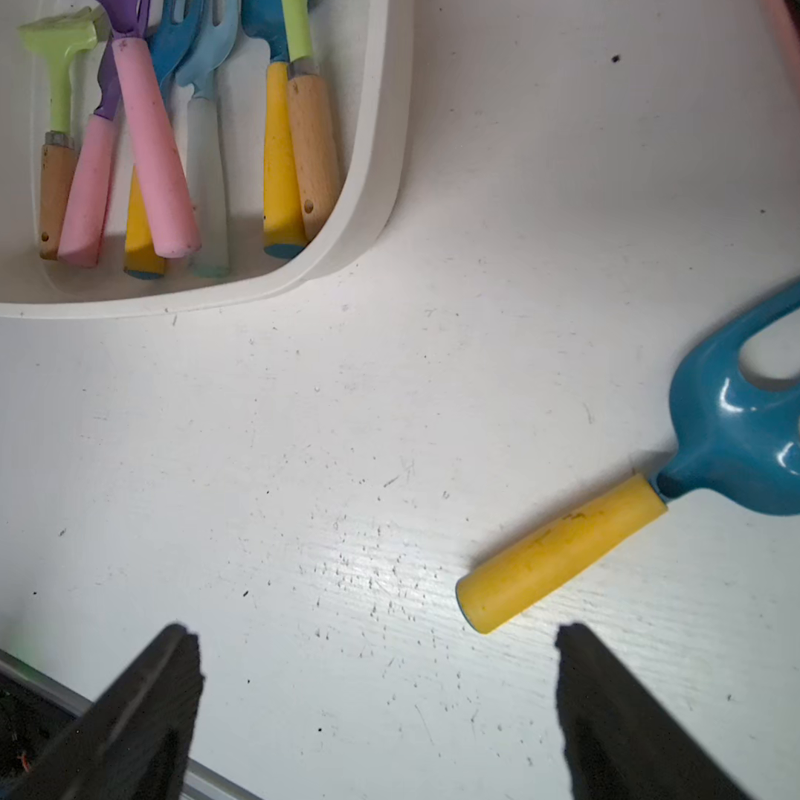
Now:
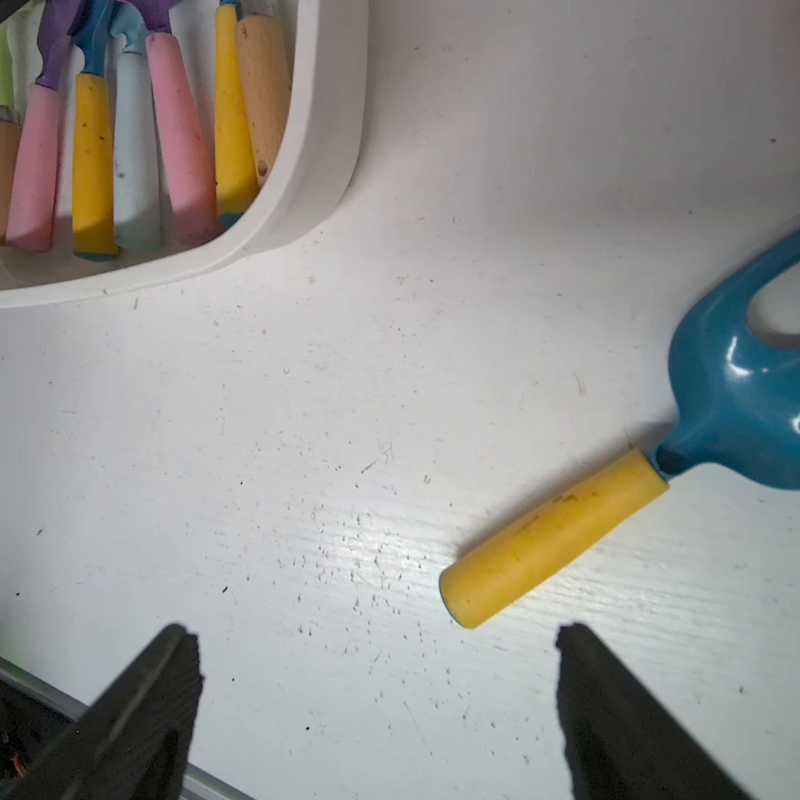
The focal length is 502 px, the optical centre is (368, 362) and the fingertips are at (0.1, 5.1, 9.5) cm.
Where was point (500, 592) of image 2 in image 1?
[512, 600]
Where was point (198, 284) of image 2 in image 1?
[239, 305]
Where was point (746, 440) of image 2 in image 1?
[737, 470]
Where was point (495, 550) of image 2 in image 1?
[509, 561]
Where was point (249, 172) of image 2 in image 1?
[295, 209]
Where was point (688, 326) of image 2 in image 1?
[687, 366]
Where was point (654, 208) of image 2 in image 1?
[657, 262]
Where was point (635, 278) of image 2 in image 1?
[641, 321]
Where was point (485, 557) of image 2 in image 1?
[499, 568]
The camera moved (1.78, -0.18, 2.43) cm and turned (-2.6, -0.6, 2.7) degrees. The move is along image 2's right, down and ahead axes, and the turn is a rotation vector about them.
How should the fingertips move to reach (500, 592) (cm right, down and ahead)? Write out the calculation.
Match in image 1: (512, 600)
Lens distortion: small, but non-square pixels can throw off triangulation
Depth ≈ 20.6 cm
Right of the camera ≈ 5.4 cm
Down from the camera ≈ 8.8 cm
Offset = (right, down, depth) - fingertips = (5.4, 8.8, 20.6) - (0.1, 5.1, 9.5) = (5.3, 3.7, 11.1) cm
Would the fingertips close on that exact spot? no
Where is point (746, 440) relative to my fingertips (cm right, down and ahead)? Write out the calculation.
Match in image 1: (737, 470)
Lens distortion: small, but non-square pixels can throw off triangulation
Depth ≈ 17.7 cm
Right of the camera ≈ 13.4 cm
Down from the camera ≈ 2.6 cm
Offset = (right, down, depth) - fingertips = (13.4, 2.6, 17.7) - (0.1, 5.1, 9.5) = (13.3, -2.5, 8.2) cm
Would the fingertips close on that exact spot? no
